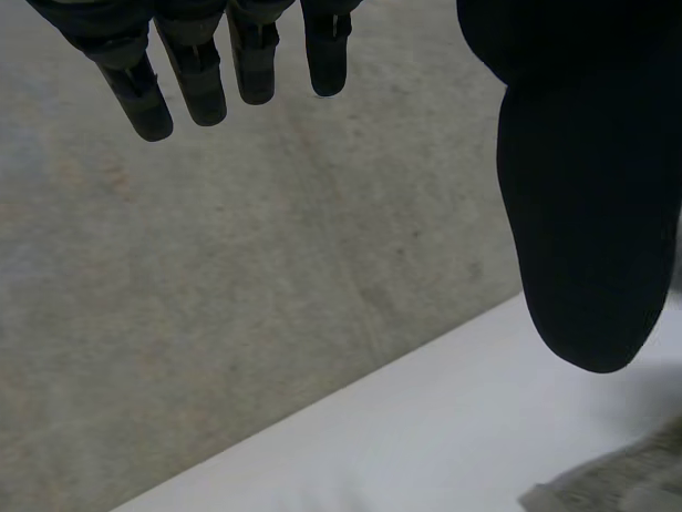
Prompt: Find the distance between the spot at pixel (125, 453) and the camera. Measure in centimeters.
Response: 57.6 centimeters

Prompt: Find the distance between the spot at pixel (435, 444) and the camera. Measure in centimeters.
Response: 40.9 centimeters

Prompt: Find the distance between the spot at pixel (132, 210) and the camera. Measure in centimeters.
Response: 59.9 centimeters

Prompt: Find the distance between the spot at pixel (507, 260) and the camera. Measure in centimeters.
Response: 75.2 centimeters

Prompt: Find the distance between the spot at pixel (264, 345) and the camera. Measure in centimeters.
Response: 63.4 centimeters

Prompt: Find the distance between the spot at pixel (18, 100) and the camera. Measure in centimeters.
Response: 57.1 centimeters

